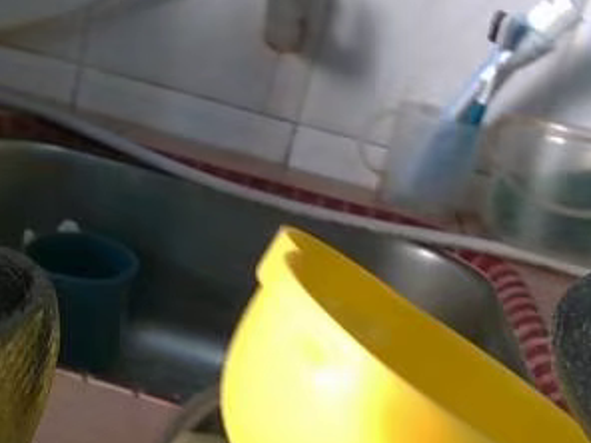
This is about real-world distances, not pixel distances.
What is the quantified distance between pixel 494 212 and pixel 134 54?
323 millimetres

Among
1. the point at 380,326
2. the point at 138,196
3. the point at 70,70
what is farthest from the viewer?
the point at 70,70

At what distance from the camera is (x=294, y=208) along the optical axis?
23.50 inches

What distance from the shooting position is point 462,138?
60.8 centimetres

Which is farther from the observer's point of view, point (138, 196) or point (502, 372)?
point (138, 196)

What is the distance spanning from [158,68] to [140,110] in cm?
4.0

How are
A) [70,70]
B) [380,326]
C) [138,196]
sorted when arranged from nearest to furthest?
[380,326]
[138,196]
[70,70]

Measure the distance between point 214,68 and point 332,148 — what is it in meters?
0.120

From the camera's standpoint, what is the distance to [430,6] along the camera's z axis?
2.126ft

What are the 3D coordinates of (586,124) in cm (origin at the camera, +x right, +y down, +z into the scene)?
(23.6, -7.9, 66.5)

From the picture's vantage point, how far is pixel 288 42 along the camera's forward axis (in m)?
0.596

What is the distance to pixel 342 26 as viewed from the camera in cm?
65.7

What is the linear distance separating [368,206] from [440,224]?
56mm

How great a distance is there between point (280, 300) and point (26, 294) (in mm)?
101

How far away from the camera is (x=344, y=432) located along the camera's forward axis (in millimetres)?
164

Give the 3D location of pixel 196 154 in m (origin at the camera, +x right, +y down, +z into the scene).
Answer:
(-0.081, -0.055, 0.645)

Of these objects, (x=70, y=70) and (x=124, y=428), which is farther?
(x=70, y=70)

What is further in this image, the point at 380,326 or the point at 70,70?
the point at 70,70

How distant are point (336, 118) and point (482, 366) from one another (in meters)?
0.442

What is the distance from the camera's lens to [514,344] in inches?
18.60

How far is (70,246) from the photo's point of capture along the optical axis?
22.76 inches

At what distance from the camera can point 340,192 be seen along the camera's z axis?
0.639 metres

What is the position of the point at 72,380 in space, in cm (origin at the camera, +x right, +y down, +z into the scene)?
(-8.1, 5.8, 28.8)
